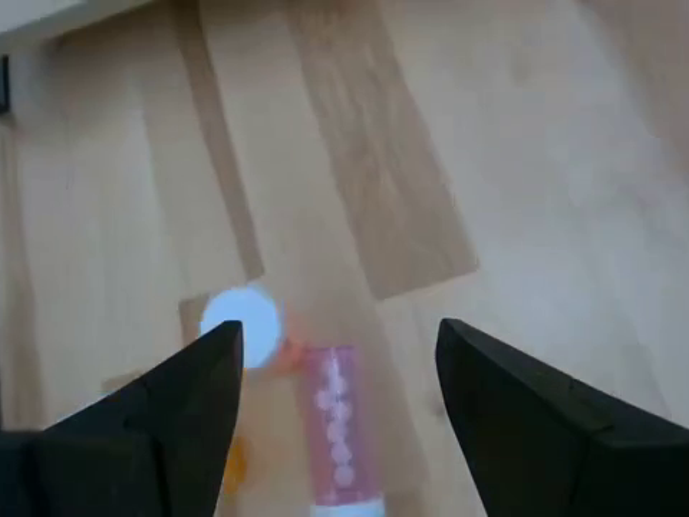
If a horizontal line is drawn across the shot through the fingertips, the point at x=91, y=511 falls below it.
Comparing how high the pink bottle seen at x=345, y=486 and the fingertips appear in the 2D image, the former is lower.
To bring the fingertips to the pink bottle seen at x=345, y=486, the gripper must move 0.7 cm right, 9.0 cm down and 4.3 cm forward.
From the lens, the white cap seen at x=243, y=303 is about 14.6 cm away.
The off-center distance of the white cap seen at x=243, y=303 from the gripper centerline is 2.8 cm left.
